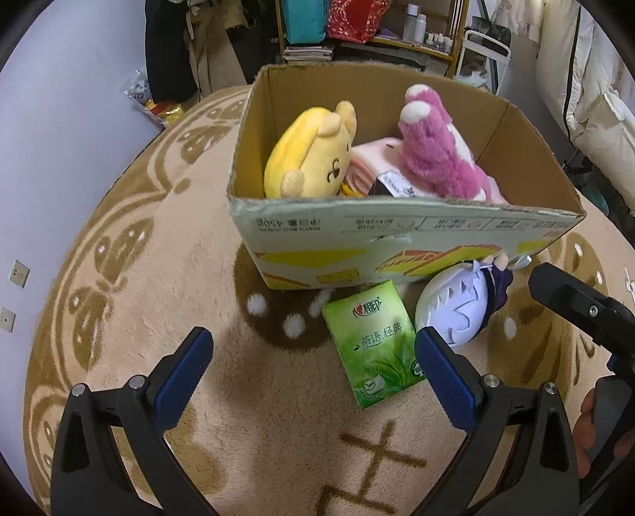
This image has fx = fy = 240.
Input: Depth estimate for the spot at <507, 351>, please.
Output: 0.160 meters.
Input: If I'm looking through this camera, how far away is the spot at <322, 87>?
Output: 0.165 meters.
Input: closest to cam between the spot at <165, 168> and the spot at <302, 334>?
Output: The spot at <302, 334>.
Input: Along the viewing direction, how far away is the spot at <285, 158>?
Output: 0.147 meters.
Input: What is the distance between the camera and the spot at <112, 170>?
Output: 0.759 meters.
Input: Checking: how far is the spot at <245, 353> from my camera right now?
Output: 0.168 meters.
